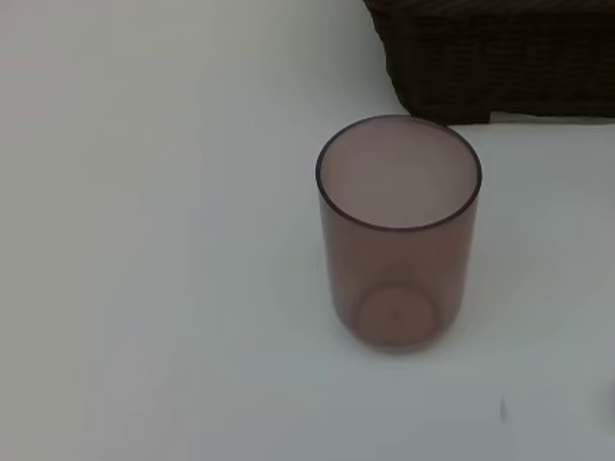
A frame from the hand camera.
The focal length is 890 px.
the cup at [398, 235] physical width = 6.6 cm
